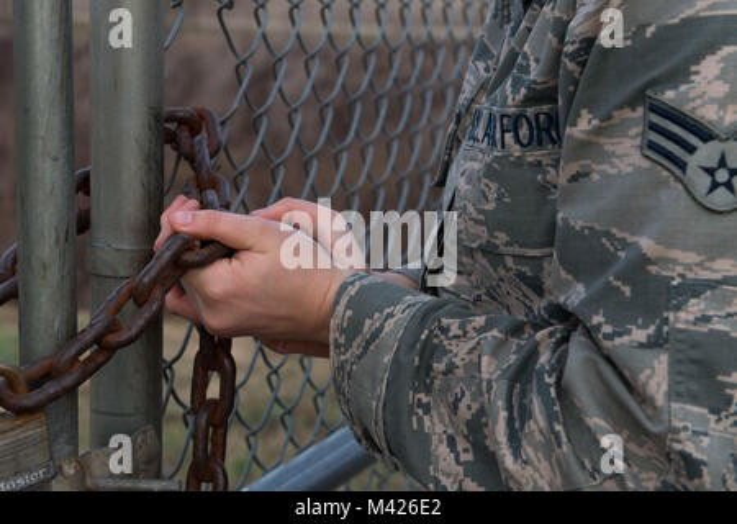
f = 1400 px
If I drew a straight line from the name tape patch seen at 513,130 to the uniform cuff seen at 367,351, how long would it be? 23.6 centimetres.
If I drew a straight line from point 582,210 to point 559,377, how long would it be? 13.9 centimetres.
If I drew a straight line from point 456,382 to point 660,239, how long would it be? 22.3 centimetres.
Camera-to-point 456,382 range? 119.2 centimetres.
